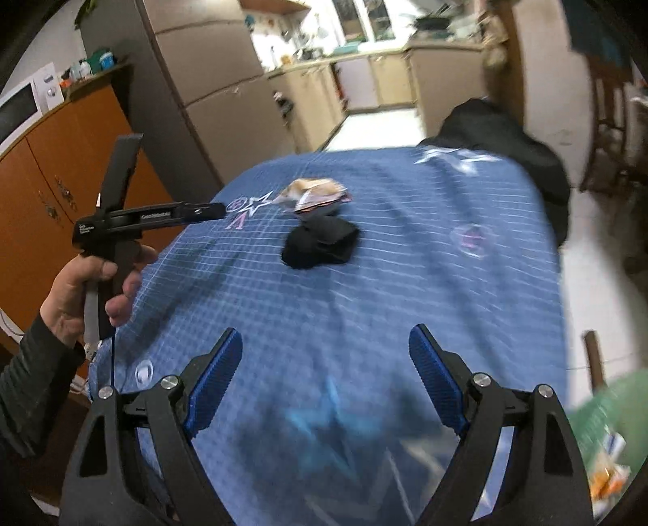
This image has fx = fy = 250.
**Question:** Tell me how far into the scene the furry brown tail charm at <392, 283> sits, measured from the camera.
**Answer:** No furry brown tail charm in view

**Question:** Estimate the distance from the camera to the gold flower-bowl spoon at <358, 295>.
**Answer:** Not in this picture

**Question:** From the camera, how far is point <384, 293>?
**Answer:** ~211 mm

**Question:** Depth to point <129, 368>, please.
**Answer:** ~230 mm

